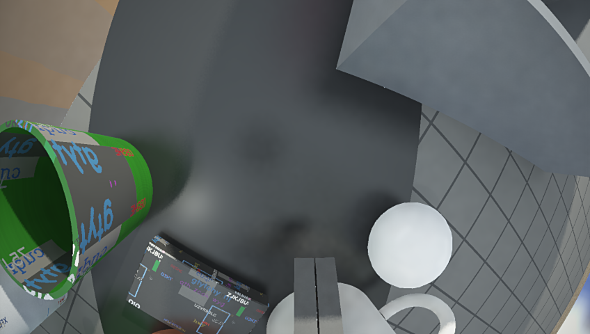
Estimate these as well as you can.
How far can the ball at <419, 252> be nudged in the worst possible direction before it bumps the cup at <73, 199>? About 14.1cm
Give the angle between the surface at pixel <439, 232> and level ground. About 36°
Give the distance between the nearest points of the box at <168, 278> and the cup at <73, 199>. About 1.3cm
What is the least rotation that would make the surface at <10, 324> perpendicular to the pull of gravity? About 90°
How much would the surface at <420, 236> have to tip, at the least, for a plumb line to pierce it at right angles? About 37°
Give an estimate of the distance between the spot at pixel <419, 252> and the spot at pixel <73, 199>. About 16.3cm
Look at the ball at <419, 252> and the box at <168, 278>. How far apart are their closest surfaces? About 7.4cm
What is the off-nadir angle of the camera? About 9°
